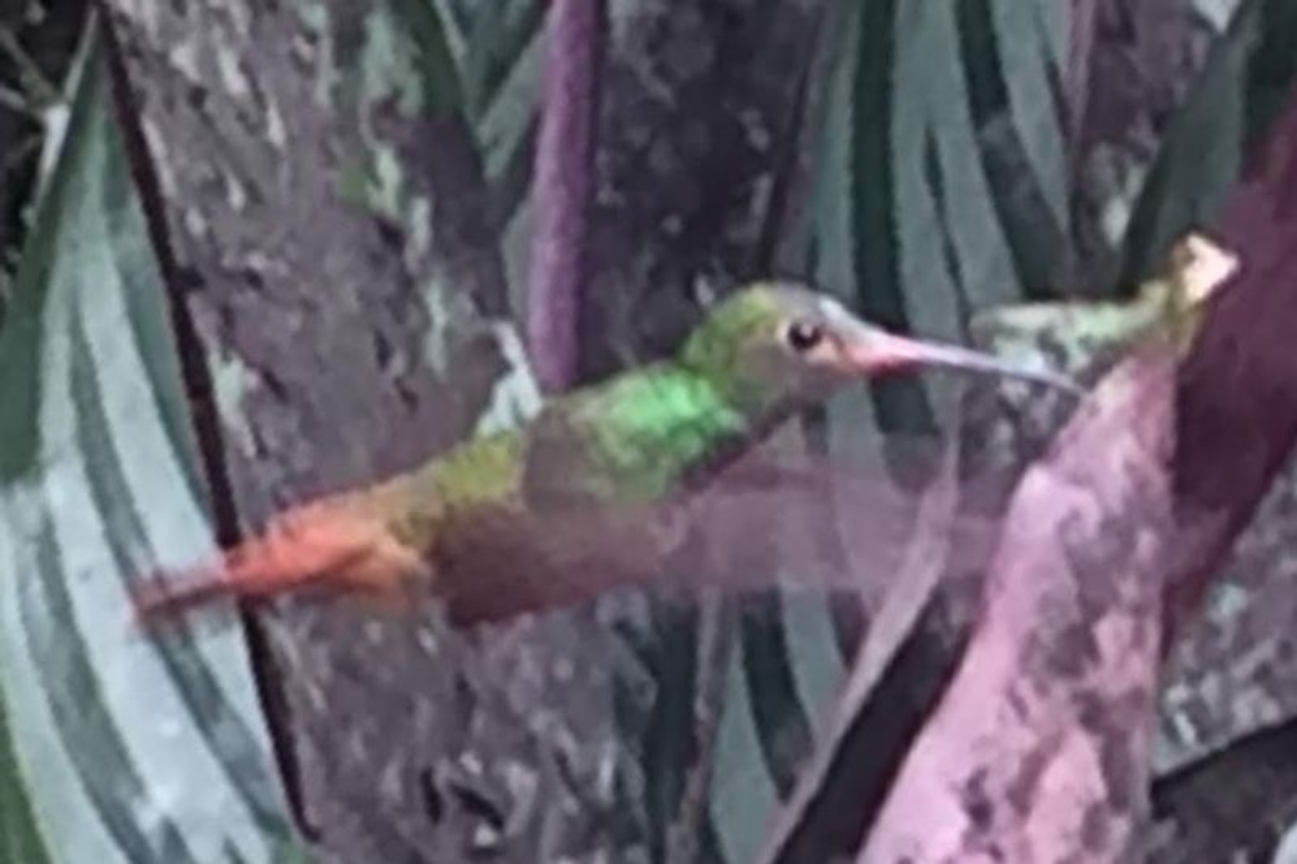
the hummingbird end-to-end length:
0.100 metres
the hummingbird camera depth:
0.419 metres
